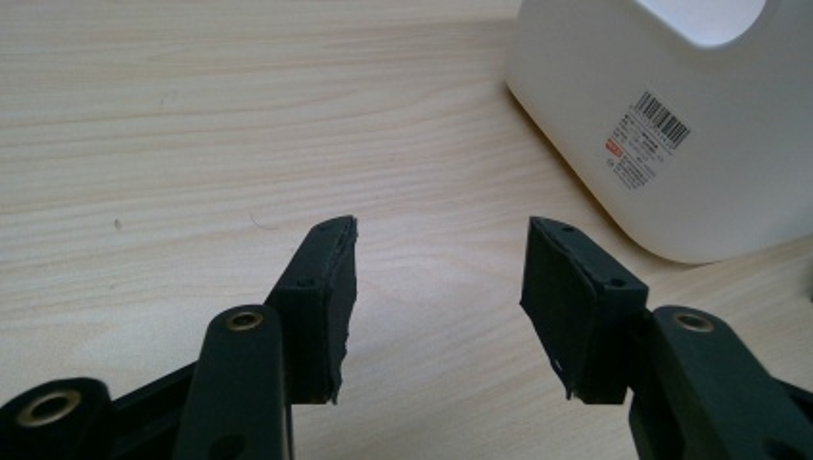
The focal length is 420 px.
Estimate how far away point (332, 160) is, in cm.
20.3
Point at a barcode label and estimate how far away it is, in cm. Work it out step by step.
Location: (668, 123)
Opposite edges: (640, 97), (682, 139)
Size in pixels = sqrt((682 - 640)^2 + (139 - 97)^2) = 59 px
Real size: about 2.3 cm
Depth = focal length * real size / size in pixels = 420 * 2.3 / 59 = 16.4 cm
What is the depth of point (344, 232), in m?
0.096
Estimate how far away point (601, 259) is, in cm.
8.2
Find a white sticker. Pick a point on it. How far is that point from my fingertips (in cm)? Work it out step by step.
Where the fingertips would meet: pixel (444, 253), depth: about 11.2 cm
White sticker: pixel (645, 138), depth: about 16.4 cm
Forward = object depth - fingertip depth = 16.4 - 11.2 = 5.2 cm
Right of the fingertips: about 8.5 cm
Down from the fingertips: about -4.3 cm
Distance = sqrt(forward^2 + right^2 + down^2) = sqrt(5.2^2 + 8.5^2 + (-4.3)^2) = 10.9 cm
